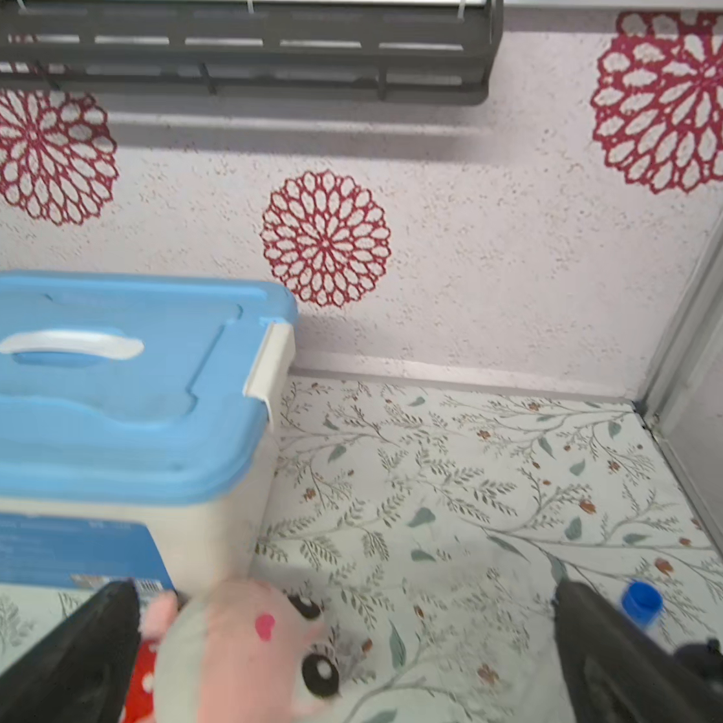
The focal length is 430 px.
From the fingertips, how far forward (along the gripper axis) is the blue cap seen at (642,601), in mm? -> 74 mm
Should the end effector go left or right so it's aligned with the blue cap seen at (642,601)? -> right
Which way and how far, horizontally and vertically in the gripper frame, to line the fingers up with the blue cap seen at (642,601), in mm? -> right by 144 mm, then down by 104 mm
